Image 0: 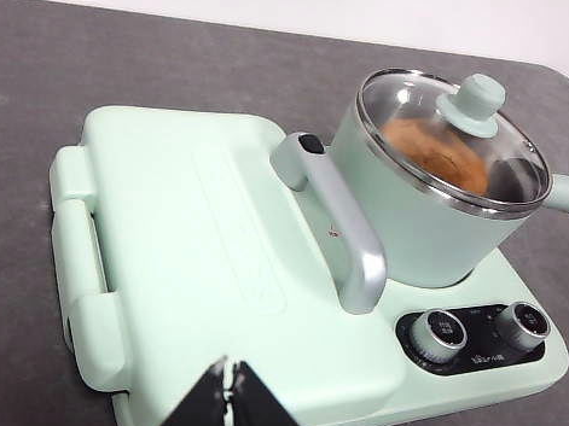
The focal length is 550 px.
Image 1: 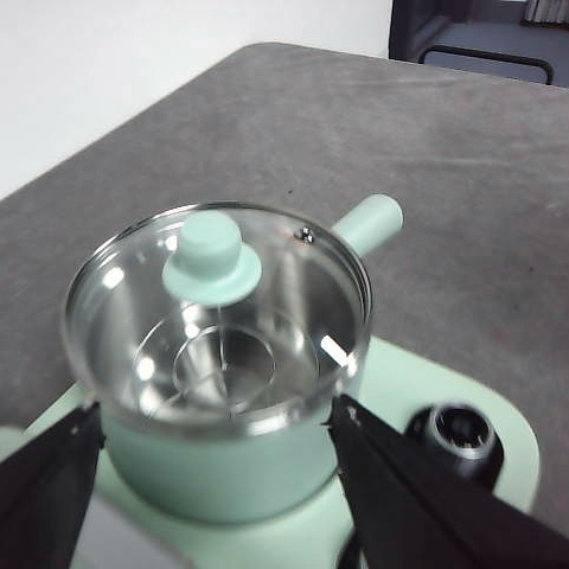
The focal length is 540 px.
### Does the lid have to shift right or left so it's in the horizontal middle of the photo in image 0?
left

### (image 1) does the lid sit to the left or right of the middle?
left

